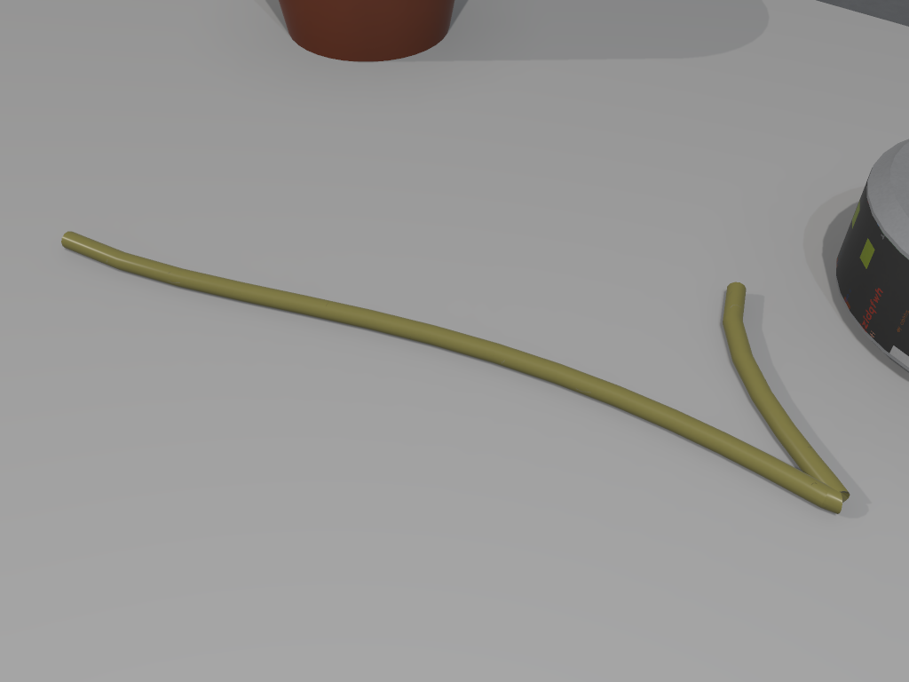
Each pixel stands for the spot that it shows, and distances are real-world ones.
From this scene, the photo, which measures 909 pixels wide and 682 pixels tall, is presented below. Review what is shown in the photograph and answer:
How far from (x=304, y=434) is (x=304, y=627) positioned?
0.05 m

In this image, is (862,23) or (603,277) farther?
(862,23)

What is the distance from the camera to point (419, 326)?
22.8 cm

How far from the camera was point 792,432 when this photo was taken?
204 millimetres

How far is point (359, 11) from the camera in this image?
0.32 meters

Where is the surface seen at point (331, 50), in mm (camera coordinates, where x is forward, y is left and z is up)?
(338, 46, 108)

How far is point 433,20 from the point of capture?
33.9 cm

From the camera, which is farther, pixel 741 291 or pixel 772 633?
pixel 741 291

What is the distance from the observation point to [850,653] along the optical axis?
17.2 cm

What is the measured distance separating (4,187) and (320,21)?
0.12 meters

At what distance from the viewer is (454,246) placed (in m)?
0.26

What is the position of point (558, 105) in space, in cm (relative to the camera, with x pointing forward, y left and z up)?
(31.8, -3.7, 8.3)

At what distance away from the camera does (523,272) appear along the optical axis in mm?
252

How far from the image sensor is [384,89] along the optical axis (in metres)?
0.33

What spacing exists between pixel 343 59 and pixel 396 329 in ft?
0.50

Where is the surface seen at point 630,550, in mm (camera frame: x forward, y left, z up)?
(187, -36, -43)

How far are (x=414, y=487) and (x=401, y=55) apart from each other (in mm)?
200

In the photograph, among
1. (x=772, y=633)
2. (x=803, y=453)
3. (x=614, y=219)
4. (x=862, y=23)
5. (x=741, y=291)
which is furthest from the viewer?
(x=862, y=23)

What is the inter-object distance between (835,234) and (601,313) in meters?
0.08

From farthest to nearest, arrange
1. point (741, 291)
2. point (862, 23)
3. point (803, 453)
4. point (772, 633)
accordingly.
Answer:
1. point (862, 23)
2. point (741, 291)
3. point (803, 453)
4. point (772, 633)

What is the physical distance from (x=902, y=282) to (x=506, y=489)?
106 millimetres

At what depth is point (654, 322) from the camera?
0.24 m
